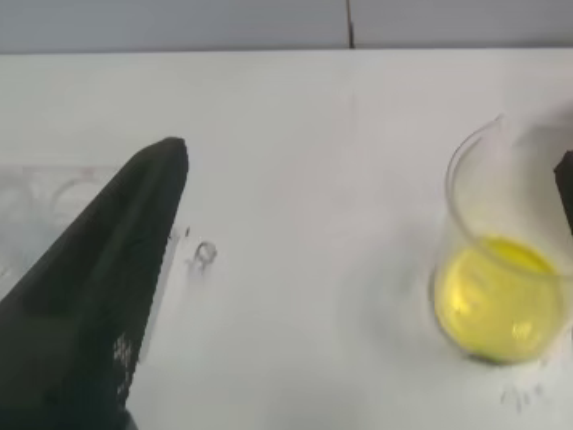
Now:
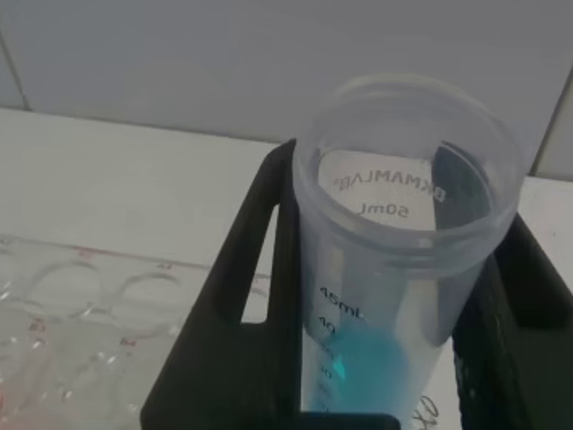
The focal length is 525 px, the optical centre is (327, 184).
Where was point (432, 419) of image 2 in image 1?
[210, 259]
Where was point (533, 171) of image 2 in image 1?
[351, 43]
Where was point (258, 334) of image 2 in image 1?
on the gripper
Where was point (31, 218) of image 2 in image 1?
out of view
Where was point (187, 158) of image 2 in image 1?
[51, 77]
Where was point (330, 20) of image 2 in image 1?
out of view
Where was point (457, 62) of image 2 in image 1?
out of view
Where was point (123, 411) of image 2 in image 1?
out of view
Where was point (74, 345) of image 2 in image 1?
out of view
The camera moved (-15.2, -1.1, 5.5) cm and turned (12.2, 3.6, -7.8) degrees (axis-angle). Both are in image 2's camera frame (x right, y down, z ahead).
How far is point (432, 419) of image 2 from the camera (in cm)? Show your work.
Same point in image 1: (210, 259)
Lens distortion: small
Without the rotation = (210, 259) rotated by (-12.2, -3.6, 7.8) degrees = (150, 360)
Disparity in x = 150 − 432 = -282 px
Pixels from centre = 150 − 327 = -177 px
Depth = (focal length × move right − pixels from centre × move ahead) / disparity = (525 × (-15.2) − (-177) × 5.5) / (-282) = (-7980 − (-973.5)) / (-282) = -7006.5 / (-282) = 24.8 cm
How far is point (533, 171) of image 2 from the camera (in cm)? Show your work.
Same point in image 1: (351, 43)
Lens distortion: small
Without the rotation = (351, 43) rotated by (-12.2, -3.6, 7.8) degrees = (329, 160)
Disparity in x = 329 − 533 = -204 px
Pixels from centre = 329 − 327 = 2 px
Depth = (focal length × move right − pixels from centre × move ahead) / disparity = (525 × (-15.2) − 2 × 5.5) / (-204) = (-7980 − 11) / (-204) = -7991 / (-204) = 39.2 cm
